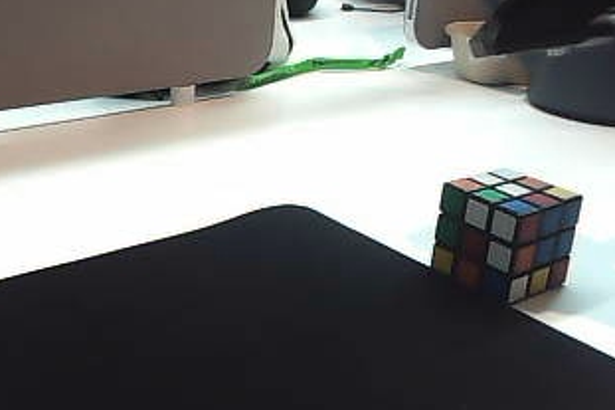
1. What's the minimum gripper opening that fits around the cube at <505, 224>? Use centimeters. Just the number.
7.6
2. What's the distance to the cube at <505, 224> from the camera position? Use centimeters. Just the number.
50.6
